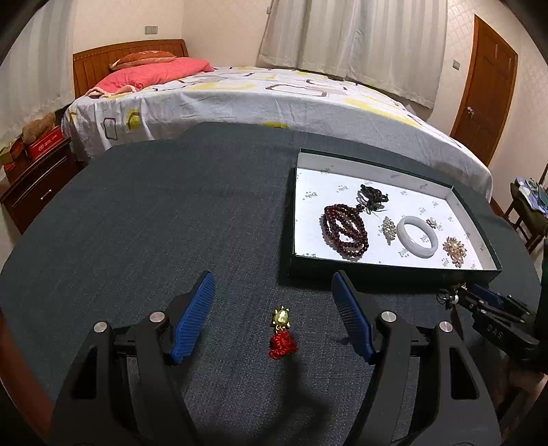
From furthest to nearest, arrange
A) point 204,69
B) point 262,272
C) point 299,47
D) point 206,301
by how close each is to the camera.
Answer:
point 299,47
point 204,69
point 262,272
point 206,301

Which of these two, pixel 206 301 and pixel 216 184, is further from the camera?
pixel 216 184

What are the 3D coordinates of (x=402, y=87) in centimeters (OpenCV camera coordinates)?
(113.5, -118.2, 132.4)

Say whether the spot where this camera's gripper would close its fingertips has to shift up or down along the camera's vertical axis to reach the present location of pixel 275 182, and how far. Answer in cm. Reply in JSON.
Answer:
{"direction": "up", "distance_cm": 9.2}

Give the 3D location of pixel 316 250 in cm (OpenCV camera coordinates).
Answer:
(4.5, 2.9, 21.7)

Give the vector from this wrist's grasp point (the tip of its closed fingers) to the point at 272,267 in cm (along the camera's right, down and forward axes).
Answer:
(-0.1, 0.9, 6.8)

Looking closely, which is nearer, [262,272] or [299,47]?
[262,272]

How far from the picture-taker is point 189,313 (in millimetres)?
79

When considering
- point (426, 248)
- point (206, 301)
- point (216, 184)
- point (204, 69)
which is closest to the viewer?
point (206, 301)

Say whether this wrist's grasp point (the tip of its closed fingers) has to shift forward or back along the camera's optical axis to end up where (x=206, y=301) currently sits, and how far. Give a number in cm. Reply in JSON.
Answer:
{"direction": "back", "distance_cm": 2.9}

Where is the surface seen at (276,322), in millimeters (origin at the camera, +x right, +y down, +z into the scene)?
(2, 80, 156)

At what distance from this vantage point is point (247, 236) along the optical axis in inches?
8.79

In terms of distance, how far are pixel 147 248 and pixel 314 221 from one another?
193mm

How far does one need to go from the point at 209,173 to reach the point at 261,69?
1.609 meters

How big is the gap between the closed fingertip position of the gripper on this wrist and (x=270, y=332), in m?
0.058

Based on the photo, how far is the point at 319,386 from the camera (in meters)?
0.121

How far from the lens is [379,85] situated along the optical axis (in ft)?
4.535

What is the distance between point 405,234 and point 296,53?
188.2 cm

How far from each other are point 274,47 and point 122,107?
57.22 inches

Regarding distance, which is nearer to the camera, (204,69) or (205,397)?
(205,397)

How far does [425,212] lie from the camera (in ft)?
0.940

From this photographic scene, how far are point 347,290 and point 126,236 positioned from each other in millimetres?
236

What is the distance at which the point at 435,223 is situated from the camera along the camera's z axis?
269mm

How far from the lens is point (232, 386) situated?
0.117m

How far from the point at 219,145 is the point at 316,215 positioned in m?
0.244

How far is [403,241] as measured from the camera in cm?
23.2

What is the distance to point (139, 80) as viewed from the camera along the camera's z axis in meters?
0.724
